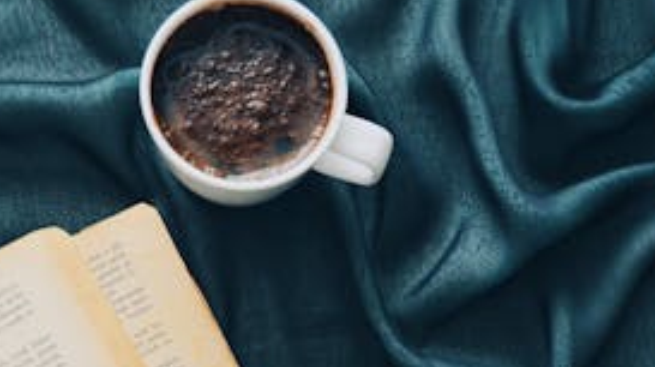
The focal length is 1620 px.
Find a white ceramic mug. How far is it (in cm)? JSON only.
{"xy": [327, 154], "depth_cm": 67.2}
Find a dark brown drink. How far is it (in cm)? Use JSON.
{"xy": [241, 89], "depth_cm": 68.6}
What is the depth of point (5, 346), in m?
0.69
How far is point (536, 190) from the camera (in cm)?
74.3
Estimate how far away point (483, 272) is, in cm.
72.7
